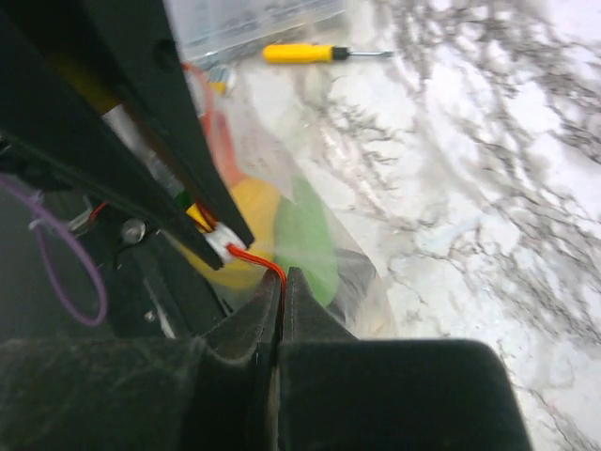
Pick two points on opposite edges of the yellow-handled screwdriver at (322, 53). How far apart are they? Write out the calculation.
Physical span ≈ 14.6 cm
Endpoints: (263, 53), (392, 53)
Span in the image = 392 − 263 = 129 px
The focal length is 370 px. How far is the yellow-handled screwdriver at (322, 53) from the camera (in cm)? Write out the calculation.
Depth = focal length × physical span / span in the image = 370 × 14.6 / 129 = 41.9 cm
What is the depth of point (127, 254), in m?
0.43
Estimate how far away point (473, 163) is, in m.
0.38
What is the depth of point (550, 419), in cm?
33.1
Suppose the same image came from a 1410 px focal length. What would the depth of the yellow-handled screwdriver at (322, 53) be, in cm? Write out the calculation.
Depth = focal length × physical span / span in the image = 1410 × 14.6 / 129 = 159.6 cm
